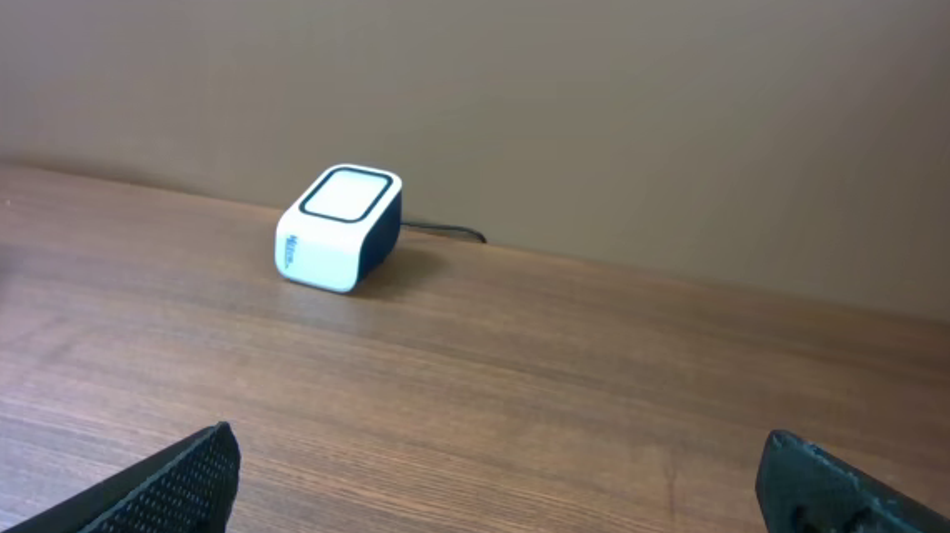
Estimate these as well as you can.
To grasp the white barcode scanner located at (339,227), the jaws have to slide left.
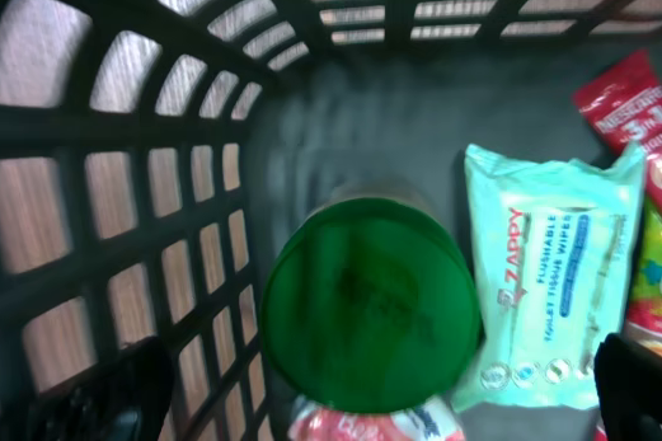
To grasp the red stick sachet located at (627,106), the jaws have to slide right.
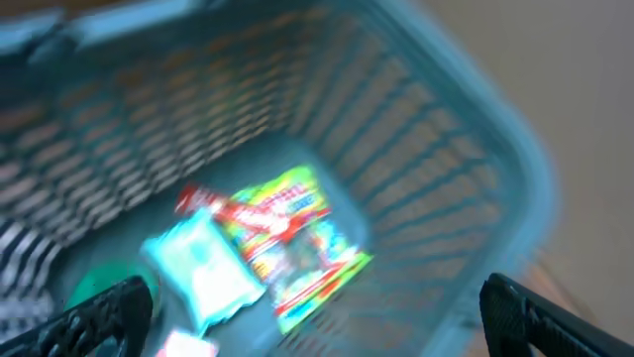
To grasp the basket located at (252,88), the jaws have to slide left.
